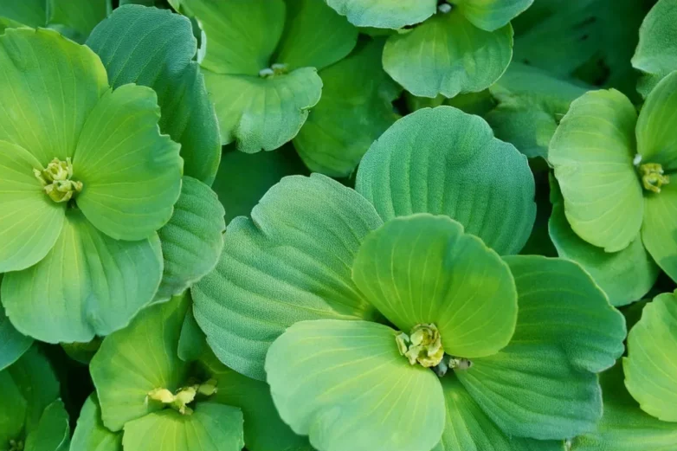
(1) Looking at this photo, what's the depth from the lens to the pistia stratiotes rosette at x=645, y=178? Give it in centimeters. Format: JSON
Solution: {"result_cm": 35.8}
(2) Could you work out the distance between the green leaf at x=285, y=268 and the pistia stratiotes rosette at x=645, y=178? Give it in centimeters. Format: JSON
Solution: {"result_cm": 13.8}
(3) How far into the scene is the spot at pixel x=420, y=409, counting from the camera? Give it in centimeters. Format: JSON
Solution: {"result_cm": 30.5}
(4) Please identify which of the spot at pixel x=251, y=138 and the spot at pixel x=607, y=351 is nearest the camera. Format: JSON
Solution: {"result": "spot at pixel x=607, y=351"}
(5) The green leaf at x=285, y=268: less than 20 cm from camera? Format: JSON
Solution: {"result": false}
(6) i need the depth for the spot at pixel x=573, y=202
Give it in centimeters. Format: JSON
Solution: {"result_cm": 33.8}
